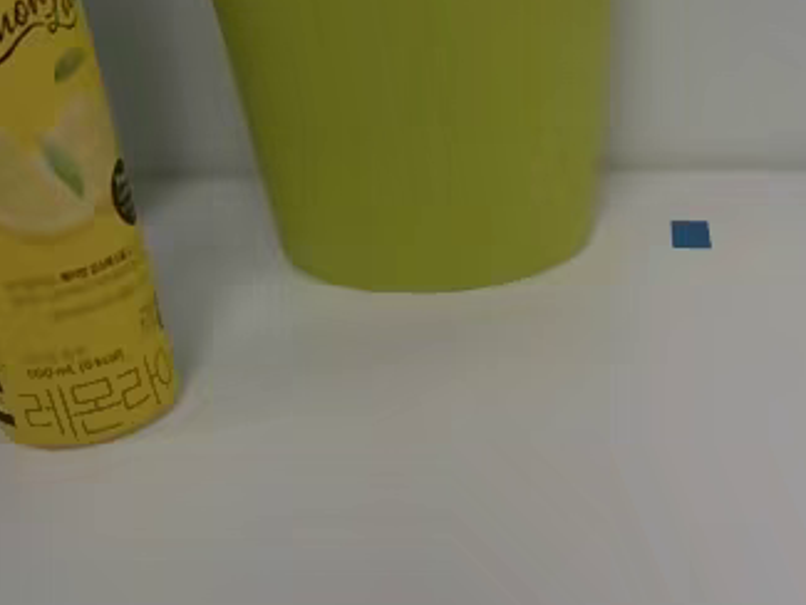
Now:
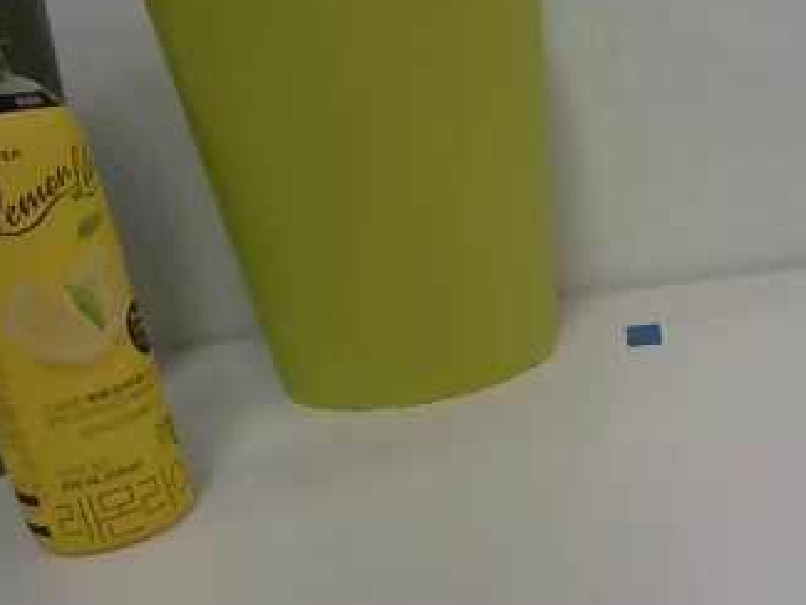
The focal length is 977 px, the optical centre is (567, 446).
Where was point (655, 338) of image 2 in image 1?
[702, 239]
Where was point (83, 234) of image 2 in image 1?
[60, 76]
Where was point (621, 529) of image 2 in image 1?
[668, 495]
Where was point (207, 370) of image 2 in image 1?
[197, 215]
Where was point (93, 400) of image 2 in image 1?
[67, 279]
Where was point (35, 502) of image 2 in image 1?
out of view
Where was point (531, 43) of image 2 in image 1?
out of view
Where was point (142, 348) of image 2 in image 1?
[127, 217]
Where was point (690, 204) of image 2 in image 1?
[755, 82]
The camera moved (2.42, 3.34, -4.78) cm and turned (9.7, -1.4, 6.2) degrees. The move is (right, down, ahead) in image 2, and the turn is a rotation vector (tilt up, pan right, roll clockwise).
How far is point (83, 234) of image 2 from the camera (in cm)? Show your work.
In image 1: (60, 76)
Lens distortion: small
Without the rotation = (60, 76) rotated by (-9.7, 1.4, -6.2) degrees = (84, 310)
Disparity in y = 310 - 234 = 76 px
Pixels from centre = 310 - 446 = -136 px
Depth = (focal length * move down - pixels from centre * move ahead) / disparity = (977 * 3.34 - (-136) * (-4.78)) / 76 = (3263.18 - 650.08) / 76 = 2613.1 / 76 = 34.4 cm
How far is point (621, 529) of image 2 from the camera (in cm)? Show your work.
In image 1: (668, 495)
Lens distortion: small
Without the rotation = (668, 495) rotated by (-9.7, 1.4, -6.2) degrees = (709, 651)
Disparity in y = 651 - 529 = 122 px
Pixels from centre = 651 - 446 = 205 px
Depth = (focal length * move down - pixels from centre * move ahead) / disparity = (977 * 3.34 - 205 * (-4.78)) / 122 = (3263.18 - (-979.9)) / 122 = 4243.08 / 122 = 34.8 cm
